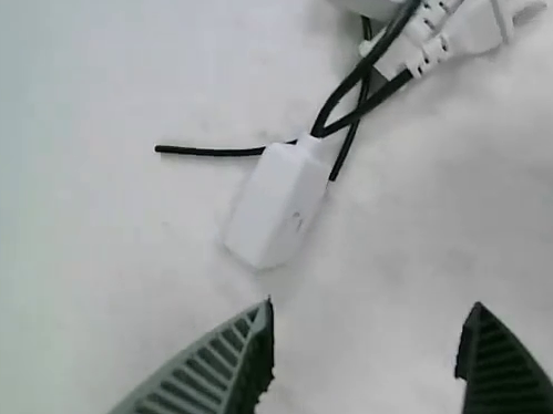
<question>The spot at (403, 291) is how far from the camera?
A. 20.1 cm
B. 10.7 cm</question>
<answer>A.</answer>
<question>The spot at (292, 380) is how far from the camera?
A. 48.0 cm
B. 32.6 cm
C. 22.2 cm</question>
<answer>C.</answer>
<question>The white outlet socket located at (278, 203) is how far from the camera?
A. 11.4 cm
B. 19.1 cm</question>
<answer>B.</answer>
